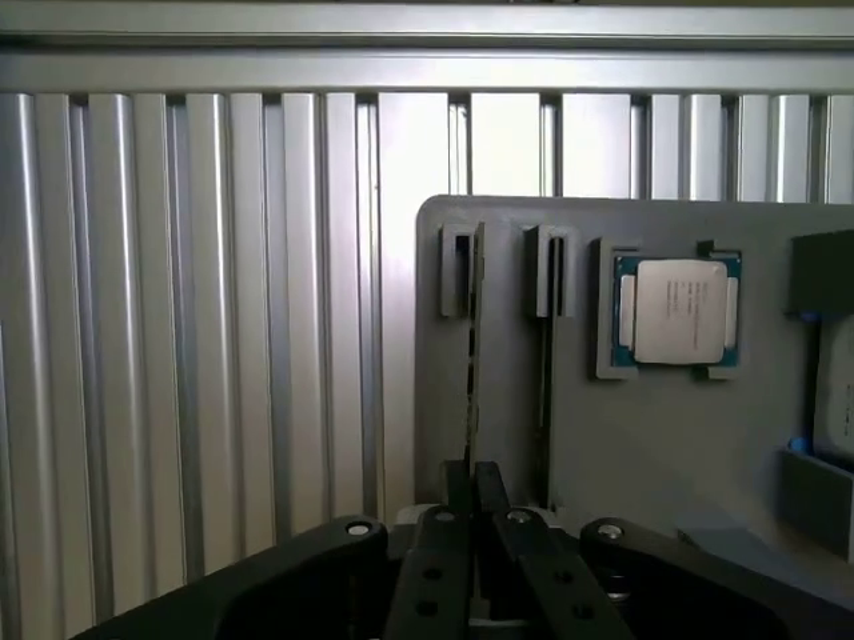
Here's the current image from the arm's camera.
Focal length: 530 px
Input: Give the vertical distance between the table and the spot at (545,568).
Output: 5.7 in
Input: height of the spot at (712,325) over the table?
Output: 0.8 in
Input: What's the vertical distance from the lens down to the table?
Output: 9.0 in
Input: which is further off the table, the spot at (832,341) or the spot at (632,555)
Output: the spot at (632,555)
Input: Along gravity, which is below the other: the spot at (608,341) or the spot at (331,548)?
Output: the spot at (608,341)
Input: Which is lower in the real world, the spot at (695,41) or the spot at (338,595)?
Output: the spot at (695,41)
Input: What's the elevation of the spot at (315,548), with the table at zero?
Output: 5.3 in
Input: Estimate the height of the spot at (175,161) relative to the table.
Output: 0.0 in
